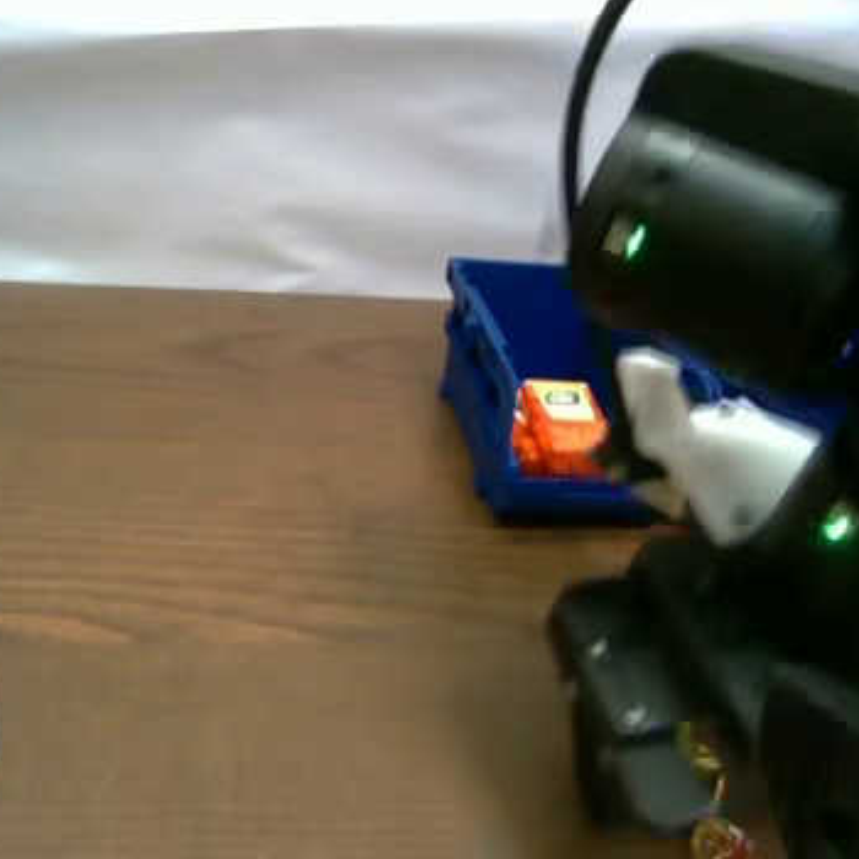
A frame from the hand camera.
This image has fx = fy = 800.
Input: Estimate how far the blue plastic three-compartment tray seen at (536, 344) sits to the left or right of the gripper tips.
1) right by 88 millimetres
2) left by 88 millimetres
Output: 1
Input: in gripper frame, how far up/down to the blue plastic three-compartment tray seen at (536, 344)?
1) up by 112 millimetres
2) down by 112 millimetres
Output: 2
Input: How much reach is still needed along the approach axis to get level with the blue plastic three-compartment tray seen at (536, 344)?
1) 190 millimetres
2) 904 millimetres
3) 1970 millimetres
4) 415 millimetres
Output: 4
